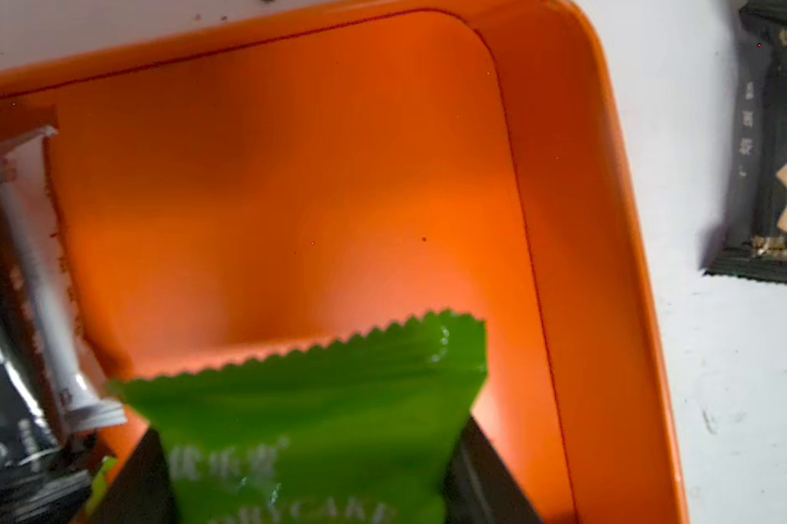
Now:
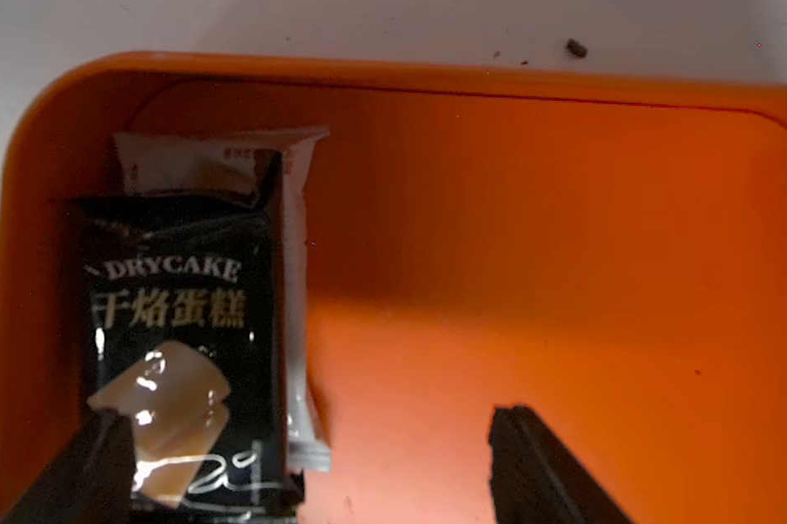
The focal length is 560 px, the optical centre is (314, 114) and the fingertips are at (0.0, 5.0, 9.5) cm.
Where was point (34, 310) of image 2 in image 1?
out of view
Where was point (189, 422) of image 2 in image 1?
out of view
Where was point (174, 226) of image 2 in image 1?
out of view
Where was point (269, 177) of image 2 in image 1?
out of view
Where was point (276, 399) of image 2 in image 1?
[27, 383]
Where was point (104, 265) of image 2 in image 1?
out of view
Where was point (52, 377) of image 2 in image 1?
out of view
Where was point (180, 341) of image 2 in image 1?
out of view
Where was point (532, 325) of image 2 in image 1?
[280, 236]
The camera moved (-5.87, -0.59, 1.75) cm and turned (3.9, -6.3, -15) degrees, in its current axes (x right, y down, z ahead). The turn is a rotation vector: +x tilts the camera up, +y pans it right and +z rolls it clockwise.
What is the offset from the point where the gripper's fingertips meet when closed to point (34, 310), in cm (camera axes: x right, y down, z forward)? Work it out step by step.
In image 1: out of view, so can't triangulate
Depth ≈ 10.4 cm
Right of the camera ≈ -5.2 cm
Down from the camera ≈ 3.4 cm
Offset = (right, down, depth) - fingertips = (-5.2, 3.4, 10.4) - (0.0, 5.0, 9.5) = (-5.2, -1.6, 0.9) cm
Would the fingertips close on that exact spot? no
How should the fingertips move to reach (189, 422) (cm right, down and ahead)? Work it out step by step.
In image 1: out of view, so can't triangulate
Depth ≈ 11.7 cm
Right of the camera ≈ -2.6 cm
Down from the camera ≈ 6.0 cm
Offset = (right, down, depth) - fingertips = (-2.6, 6.0, 11.7) - (0.0, 5.0, 9.5) = (-2.6, 1.0, 2.2) cm
Would the fingertips close on that exact spot? no
